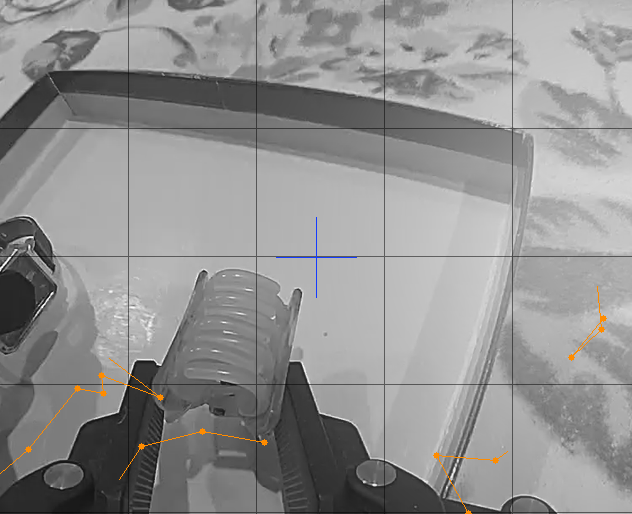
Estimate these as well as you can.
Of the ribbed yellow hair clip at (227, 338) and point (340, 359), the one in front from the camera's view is the ribbed yellow hair clip at (227, 338).
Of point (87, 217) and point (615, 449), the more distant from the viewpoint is point (87, 217).
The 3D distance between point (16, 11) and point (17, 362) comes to 15 in.
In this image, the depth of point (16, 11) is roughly 15 in.
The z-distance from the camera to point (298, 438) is 4 in.
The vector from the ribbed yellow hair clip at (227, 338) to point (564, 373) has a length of 4 in.
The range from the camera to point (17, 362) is 6 in.
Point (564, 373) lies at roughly 5 in from the camera.
